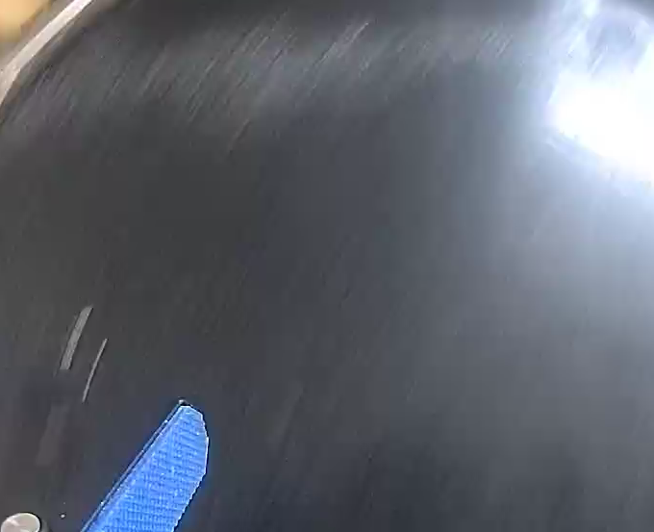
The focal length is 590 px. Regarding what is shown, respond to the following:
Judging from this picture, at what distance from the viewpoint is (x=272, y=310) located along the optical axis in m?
0.19

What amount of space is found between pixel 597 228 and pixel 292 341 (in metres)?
0.11

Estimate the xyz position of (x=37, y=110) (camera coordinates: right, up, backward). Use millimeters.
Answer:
(-131, 66, -236)

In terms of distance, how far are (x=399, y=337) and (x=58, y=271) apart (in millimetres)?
127

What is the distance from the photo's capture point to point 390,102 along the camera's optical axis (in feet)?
0.71

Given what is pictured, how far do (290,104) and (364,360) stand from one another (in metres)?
0.10

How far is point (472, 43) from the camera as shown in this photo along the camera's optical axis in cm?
22.3

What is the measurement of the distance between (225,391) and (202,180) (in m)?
0.08

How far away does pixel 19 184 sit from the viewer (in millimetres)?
223

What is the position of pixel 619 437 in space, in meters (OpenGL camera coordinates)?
(0.089, -0.055, -0.163)

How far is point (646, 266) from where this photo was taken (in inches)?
7.14

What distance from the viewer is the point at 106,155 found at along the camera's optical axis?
8.71 inches

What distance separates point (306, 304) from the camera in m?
0.19

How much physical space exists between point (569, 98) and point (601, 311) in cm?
8.6

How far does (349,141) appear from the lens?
0.694 feet

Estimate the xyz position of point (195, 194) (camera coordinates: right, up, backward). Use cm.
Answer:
(-4.8, 2.5, -21.0)

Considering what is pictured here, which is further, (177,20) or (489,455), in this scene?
(177,20)

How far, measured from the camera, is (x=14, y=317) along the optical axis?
7.95 inches

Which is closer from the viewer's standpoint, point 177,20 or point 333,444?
point 333,444

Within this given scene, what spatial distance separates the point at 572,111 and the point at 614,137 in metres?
0.02
